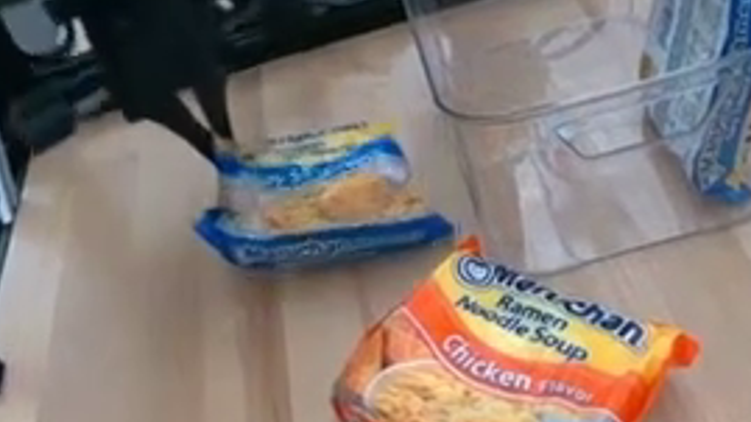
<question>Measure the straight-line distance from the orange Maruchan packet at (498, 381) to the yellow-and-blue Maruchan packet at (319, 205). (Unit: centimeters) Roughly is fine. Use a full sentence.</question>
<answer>The distance of the orange Maruchan packet at (498, 381) from the yellow-and-blue Maruchan packet at (319, 205) is about 16 cm.</answer>
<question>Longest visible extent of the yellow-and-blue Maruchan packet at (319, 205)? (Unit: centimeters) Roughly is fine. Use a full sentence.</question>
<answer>The true length of the yellow-and-blue Maruchan packet at (319, 205), not its pixel size, is 12 cm.</answer>
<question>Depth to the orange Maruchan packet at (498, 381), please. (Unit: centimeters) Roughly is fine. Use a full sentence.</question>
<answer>The estimated depth of the orange Maruchan packet at (498, 381) from the camera is 38 cm.</answer>
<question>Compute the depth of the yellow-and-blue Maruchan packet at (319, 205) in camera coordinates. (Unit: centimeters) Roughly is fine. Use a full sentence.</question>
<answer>In camera coordinates, the yellow-and-blue Maruchan packet at (319, 205) has a depth of 48 cm.</answer>
